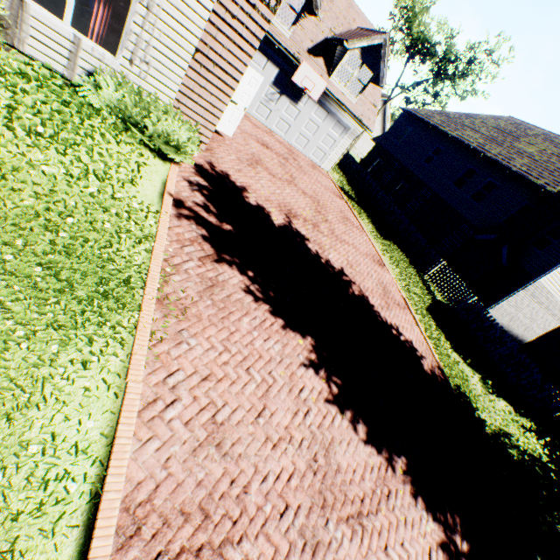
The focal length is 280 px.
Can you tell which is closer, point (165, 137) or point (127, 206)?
point (127, 206)

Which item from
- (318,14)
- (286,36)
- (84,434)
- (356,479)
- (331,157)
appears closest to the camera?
(84,434)

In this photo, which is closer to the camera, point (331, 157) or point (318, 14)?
point (318, 14)

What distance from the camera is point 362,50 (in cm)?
1481

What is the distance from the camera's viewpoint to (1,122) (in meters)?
4.33

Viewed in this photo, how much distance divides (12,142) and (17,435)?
424 centimetres

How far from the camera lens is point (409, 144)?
976 inches

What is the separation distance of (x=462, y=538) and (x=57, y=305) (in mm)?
8634

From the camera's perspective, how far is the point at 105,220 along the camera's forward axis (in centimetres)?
470

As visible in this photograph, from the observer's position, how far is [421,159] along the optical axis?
23109 mm

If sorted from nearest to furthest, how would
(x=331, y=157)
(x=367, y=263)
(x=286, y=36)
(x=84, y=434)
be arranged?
1. (x=84, y=434)
2. (x=367, y=263)
3. (x=286, y=36)
4. (x=331, y=157)

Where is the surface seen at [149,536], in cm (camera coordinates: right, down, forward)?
(-138, 271, 296)

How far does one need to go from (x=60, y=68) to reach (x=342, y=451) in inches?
374

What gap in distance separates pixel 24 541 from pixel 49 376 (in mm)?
1446

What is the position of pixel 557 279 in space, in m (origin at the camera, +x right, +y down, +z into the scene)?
(14.51, -0.02, 14.62)

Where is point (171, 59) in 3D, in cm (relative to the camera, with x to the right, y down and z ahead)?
(-232, -474, 601)

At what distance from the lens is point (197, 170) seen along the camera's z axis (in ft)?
25.2

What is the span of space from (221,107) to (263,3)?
7.37 feet

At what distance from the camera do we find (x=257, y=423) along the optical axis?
4.43m

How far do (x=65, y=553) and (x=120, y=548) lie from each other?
1.52 ft

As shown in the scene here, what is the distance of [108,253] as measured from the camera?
4469mm

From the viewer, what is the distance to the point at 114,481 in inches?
117
